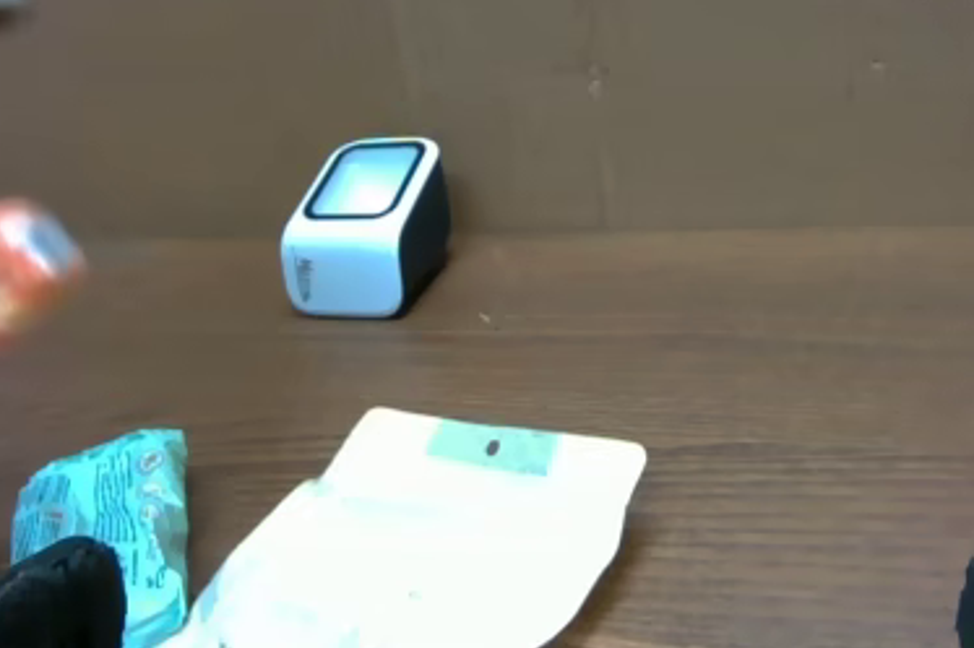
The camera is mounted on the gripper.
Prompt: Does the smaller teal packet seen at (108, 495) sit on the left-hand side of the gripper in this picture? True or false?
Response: true

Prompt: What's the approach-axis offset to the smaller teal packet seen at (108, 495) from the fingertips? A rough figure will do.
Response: 9 in

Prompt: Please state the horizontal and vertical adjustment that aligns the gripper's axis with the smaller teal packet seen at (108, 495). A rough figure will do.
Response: left: 8 in / down: 7 in

